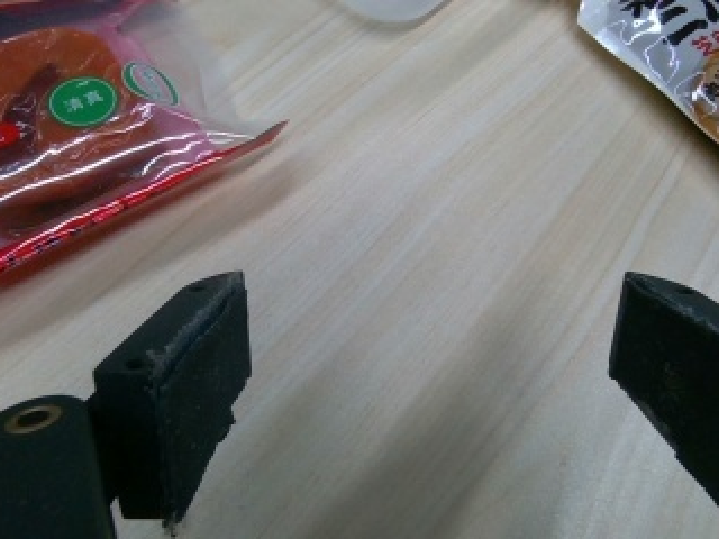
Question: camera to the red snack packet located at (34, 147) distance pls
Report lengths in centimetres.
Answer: 14.3 centimetres

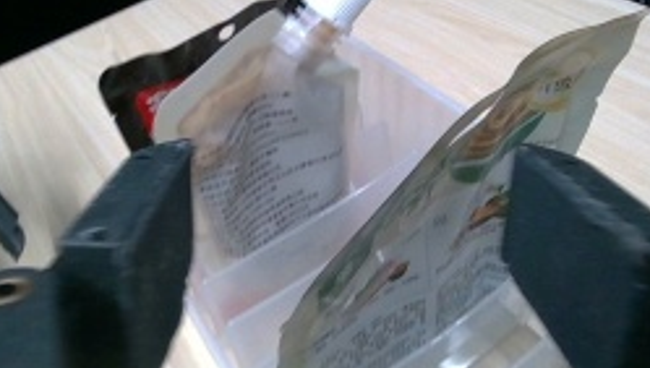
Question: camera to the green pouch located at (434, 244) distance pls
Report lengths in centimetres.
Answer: 18.8 centimetres

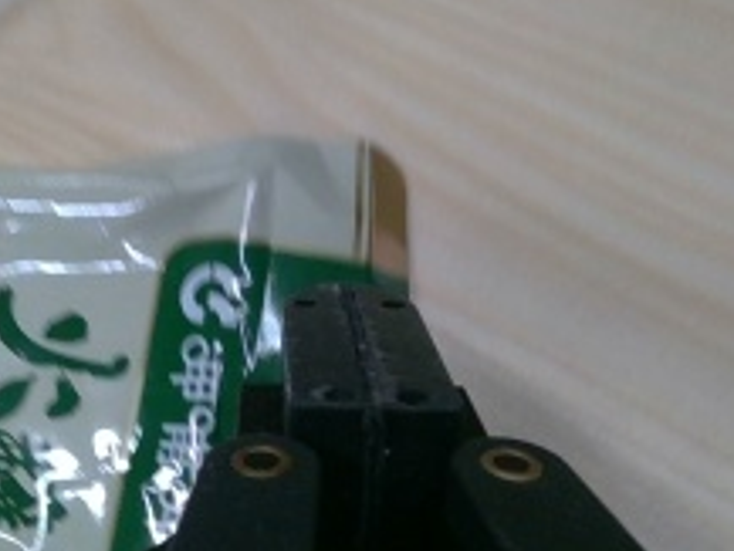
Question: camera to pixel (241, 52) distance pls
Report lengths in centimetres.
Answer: 17.5 centimetres

